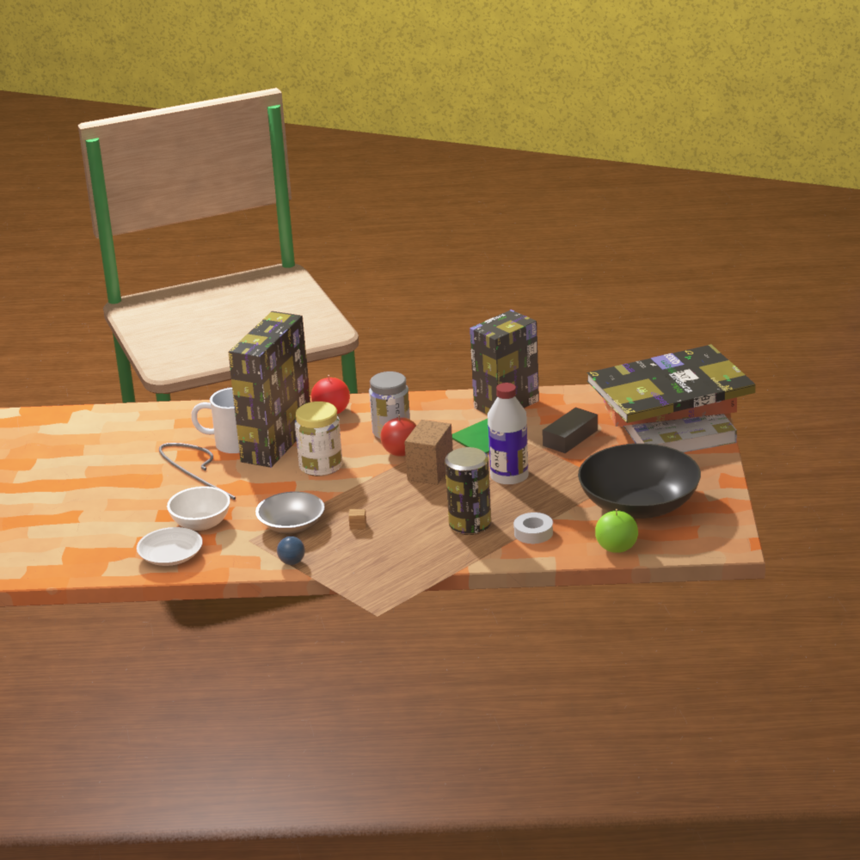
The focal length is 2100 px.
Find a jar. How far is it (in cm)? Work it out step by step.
Position in the image: (388, 399)
Endpoints: (371, 406), (408, 403)
Size in the image = sqrt((408 - 371)^2 + (406 - 403)^2) = 37 px
True size ≈ 6.2 cm
Depth = focal length * true size / size in the image = 2100 * 6.2 / 37 = 351.9 cm
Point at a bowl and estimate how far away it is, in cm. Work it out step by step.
Position in the image: (639, 479)
Endpoints: (579, 480), (699, 480)
Size in the image = 699 - 579 = 120 px
True size ≈ 18.6 cm
Depth = focal length * true size / size in the image = 2100 * 18.6 / 120 = 325.5 cm
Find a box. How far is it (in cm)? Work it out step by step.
Position in the image: (269, 387)
Endpoints: (264, 318), (277, 461)
Size in the image = sqrt((277 - 264)^2 + (461 - 318)^2) = 144 px
True size ≈ 23.5 cm
Depth = focal length * true size / size in the image = 2100 * 23.5 / 144 = 342.7 cm
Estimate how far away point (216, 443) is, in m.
3.49
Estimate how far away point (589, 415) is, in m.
3.46
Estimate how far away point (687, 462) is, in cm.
328.0
